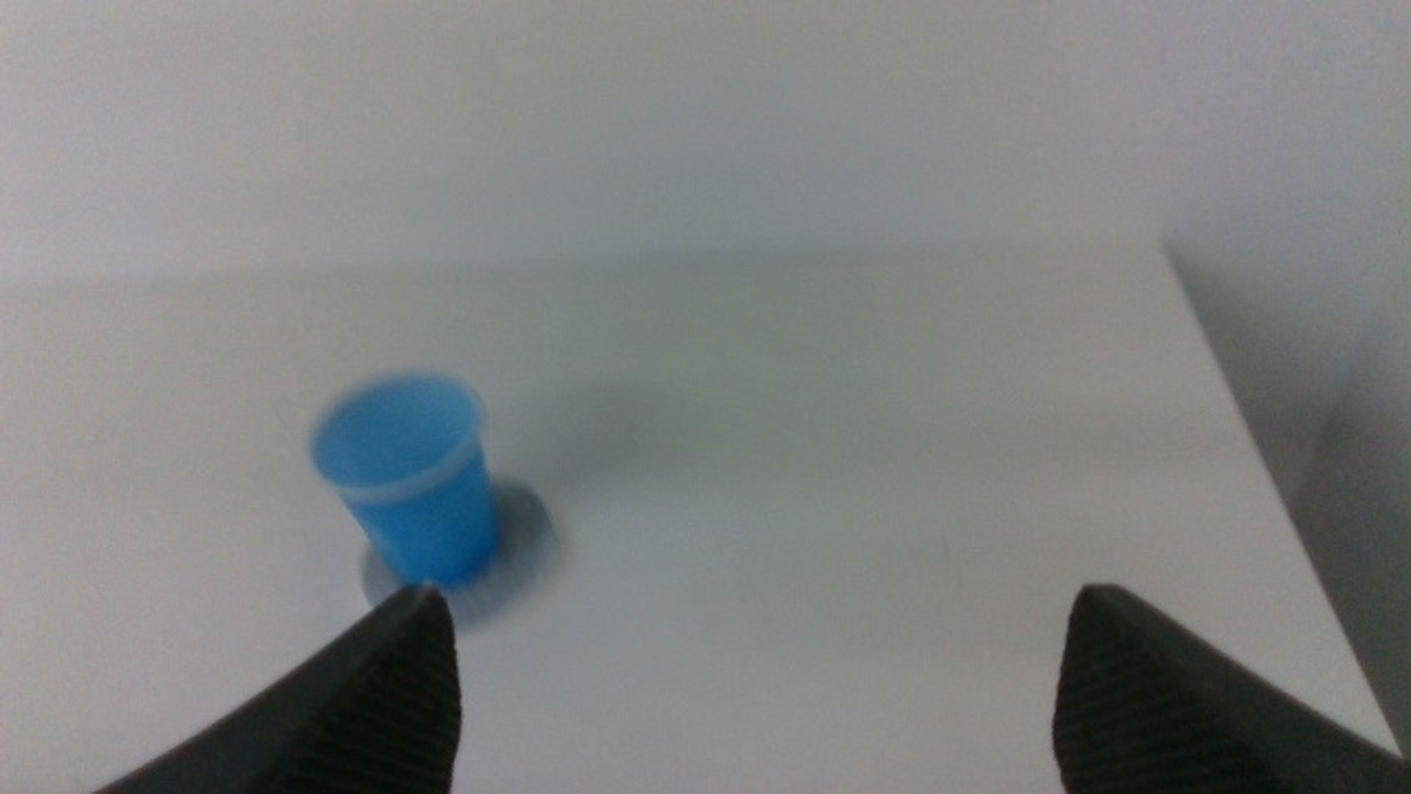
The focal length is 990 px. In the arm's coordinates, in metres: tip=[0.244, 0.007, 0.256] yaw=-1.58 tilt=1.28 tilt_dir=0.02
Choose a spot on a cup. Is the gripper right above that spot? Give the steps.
Cup: pixel (393, 448)
Spot straight below the gripper: below the image
Gap right in the image ≈ -0.153 m
Gap up in the image ≈ 0.248 m
Image right, in the arm's axes = (cos(yaw), sin(yaw)) = (cos(-1.58), sin(-1.58)) = (-0.009, -1.000)
Image up, in the arm's axes = (-sin(yaw), cos(yaw)) = (1.000, -0.009)
Move = gap right × image right + gap up × image up = -0.153 × (-0.009, -1.000) + 0.248 × (1.000, -0.009) = (0.249, 0.151) m
New position = tip + move = (0.244, 0.007) + (0.249, 0.151) = (0.493, 0.158) m
Length of the move = √(0.249² + 0.151²) = 0.291 m
Lined up (within 0.02 m)? 0.291 ≥ 0.02, so no
